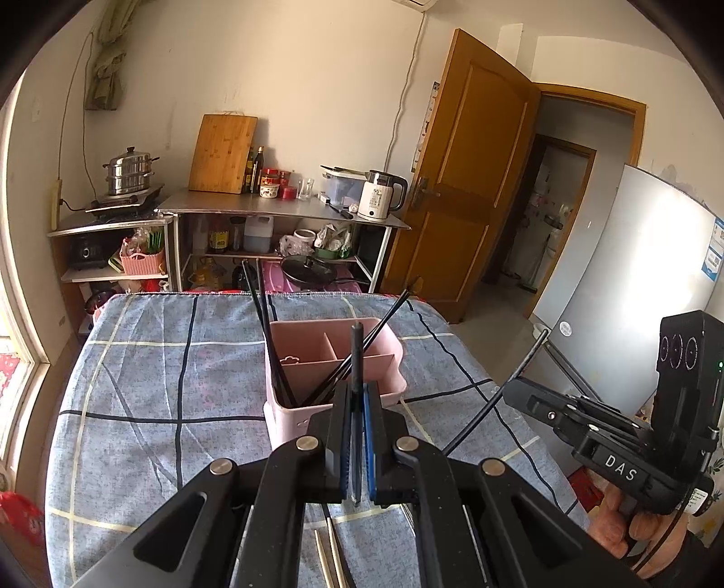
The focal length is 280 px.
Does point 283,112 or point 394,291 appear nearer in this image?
point 283,112

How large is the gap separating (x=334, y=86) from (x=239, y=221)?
0.95m

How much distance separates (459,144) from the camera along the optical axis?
4.061 ft

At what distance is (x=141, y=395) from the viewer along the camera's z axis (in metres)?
0.29

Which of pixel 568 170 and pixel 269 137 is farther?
pixel 568 170

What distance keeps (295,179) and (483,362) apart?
170.7cm

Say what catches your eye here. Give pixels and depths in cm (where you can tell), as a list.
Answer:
- kettle (380, 195): 120.5 cm
- blue checked cloth (181, 385): 33.5 cm
- pink divided utensil caddy (380, 344)
- black chopstick (357, 357)

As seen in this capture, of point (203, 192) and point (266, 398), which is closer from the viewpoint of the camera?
point (266, 398)

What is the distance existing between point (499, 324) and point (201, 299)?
2.46 metres

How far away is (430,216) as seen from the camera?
1.47m

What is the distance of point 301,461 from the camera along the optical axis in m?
0.07

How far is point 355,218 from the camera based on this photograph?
1.24 metres

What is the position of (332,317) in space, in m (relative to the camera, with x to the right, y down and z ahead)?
(-0.053, 0.002, 0.568)

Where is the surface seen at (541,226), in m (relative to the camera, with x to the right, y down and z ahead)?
(2.480, -1.224, 3.043)

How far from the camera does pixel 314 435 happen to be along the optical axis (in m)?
0.09

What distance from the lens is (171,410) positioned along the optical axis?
29.8 centimetres

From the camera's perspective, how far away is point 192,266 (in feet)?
4.39

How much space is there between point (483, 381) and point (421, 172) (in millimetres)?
1198
